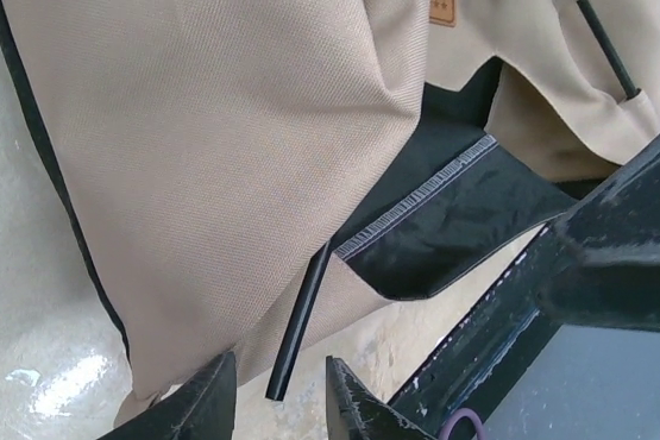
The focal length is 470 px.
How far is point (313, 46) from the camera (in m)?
0.13
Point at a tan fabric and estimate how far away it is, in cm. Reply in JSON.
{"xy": [544, 38], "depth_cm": 29.8}
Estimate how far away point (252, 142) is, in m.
0.14
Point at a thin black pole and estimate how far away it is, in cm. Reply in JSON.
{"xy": [316, 266], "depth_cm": 14.9}
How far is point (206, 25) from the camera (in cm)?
12.8
